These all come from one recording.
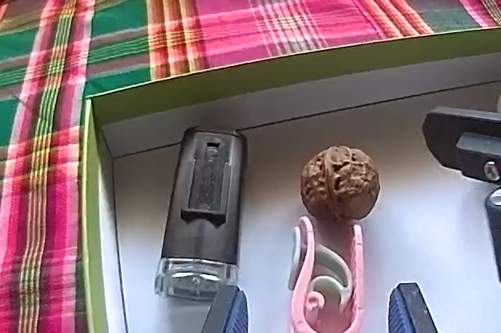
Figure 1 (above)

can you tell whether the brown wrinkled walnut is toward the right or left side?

Right.

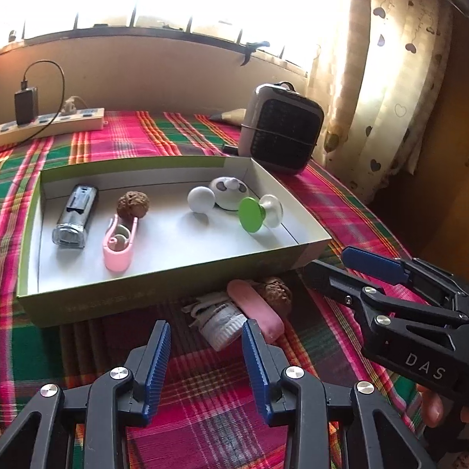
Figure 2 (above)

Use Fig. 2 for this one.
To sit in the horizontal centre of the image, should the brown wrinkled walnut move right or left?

Right.

